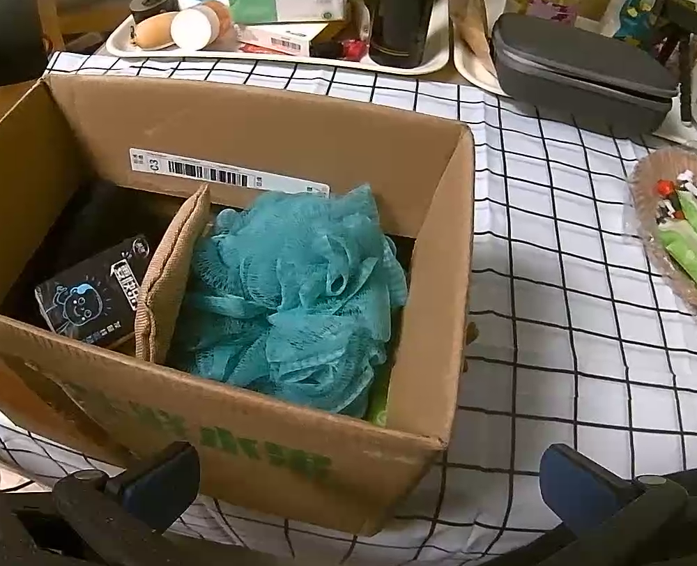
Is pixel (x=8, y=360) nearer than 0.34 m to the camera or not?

yep

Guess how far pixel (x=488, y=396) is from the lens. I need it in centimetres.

33.8 cm

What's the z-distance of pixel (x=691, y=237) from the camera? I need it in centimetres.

40.5 cm

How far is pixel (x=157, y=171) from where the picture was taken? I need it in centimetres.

30.1 cm

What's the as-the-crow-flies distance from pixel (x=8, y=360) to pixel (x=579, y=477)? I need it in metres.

0.214 m

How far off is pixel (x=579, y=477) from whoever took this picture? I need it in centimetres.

10.3 cm

